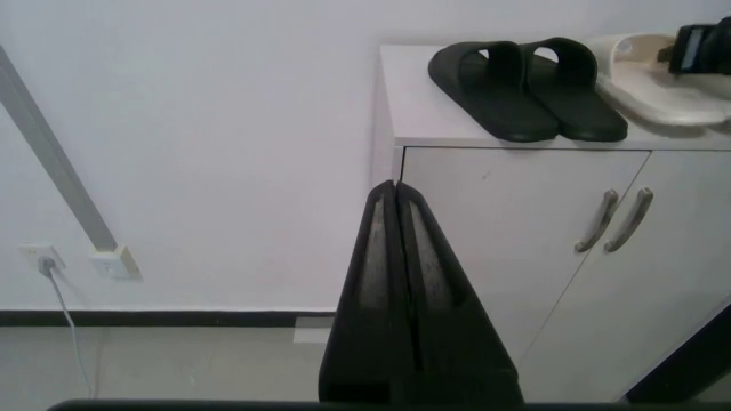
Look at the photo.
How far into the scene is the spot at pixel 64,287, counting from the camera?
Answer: 78.6 centimetres.
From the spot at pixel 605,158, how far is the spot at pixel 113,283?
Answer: 90.1 centimetres.
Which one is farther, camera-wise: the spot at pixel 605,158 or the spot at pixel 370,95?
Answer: The spot at pixel 370,95.
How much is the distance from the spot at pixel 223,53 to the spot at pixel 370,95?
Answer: 20.6 centimetres.
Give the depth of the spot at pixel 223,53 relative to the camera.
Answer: 48.9 centimetres.
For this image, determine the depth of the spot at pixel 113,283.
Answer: 78.3 centimetres.
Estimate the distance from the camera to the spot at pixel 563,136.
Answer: 30.6 centimetres.
